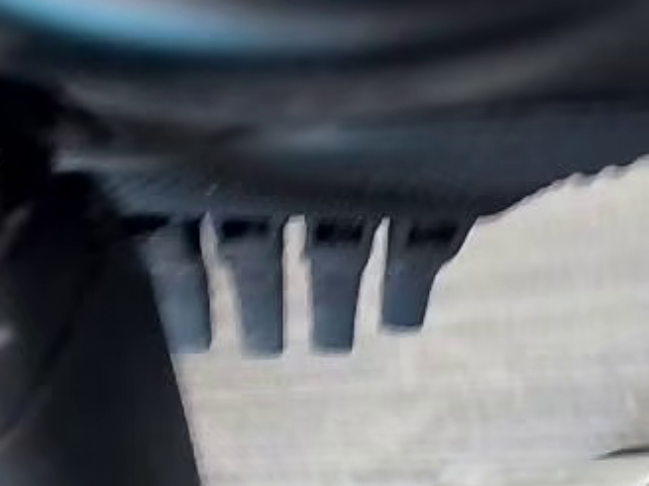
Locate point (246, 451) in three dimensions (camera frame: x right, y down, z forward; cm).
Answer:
(-10.0, 26.9, 75.3)

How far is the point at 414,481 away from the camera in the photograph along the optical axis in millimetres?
659

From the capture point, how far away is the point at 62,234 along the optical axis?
0.04 m

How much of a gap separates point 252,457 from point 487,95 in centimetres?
75.7

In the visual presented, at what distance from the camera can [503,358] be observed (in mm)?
635

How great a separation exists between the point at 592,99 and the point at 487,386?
62.5cm

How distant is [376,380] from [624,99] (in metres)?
0.66

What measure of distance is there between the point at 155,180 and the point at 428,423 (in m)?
0.65

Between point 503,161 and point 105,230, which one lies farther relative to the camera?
point 503,161

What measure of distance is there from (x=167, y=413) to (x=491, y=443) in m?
0.64

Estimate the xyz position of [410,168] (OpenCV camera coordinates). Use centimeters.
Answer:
(1.0, -0.9, 7.2)

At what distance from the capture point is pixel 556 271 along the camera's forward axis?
24.58 inches

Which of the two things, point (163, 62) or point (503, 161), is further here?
point (503, 161)

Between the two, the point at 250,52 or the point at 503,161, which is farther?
the point at 503,161

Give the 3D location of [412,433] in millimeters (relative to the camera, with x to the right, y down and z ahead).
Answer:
(100, 218, 667)

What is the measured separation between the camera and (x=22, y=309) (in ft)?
0.13

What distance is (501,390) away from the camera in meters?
0.63

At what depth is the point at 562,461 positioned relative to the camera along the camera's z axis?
23.53 inches

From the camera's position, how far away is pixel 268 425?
745mm

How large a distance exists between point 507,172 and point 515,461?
61.8 centimetres

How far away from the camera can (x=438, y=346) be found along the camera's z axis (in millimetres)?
666
